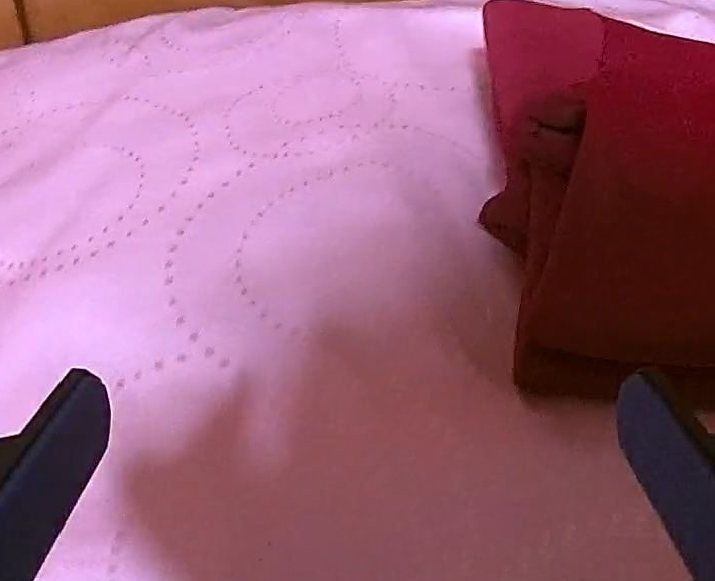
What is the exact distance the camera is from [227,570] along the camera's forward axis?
0.599 ft

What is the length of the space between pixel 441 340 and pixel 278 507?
0.09m

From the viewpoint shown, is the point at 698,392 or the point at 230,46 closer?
the point at 698,392

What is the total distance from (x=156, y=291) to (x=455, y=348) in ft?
0.43

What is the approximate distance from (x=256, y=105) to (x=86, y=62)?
150 millimetres

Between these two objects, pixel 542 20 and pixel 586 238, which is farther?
pixel 542 20

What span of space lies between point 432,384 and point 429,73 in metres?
0.23

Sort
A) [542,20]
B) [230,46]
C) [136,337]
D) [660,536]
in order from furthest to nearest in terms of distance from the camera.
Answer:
[230,46]
[542,20]
[136,337]
[660,536]

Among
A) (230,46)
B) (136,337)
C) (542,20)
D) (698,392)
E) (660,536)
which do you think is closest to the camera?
(660,536)

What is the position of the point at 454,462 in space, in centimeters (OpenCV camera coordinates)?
(3.4, 6.1, 21.2)

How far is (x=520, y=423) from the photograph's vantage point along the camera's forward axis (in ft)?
0.73

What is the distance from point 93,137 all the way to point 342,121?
152 mm

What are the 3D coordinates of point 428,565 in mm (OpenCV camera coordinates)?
(22, 89, 185)

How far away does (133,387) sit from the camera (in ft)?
0.75

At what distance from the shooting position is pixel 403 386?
0.23 m

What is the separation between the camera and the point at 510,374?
236mm

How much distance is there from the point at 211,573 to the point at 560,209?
185 mm

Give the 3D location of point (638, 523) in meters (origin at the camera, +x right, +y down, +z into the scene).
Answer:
(0.096, 0.083, 0.189)

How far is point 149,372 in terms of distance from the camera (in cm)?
23.5

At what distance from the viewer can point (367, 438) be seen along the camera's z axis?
219mm

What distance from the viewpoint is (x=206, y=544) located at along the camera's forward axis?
18.9 centimetres

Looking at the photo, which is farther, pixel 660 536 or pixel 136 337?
pixel 136 337

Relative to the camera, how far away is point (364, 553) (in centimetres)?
18.8
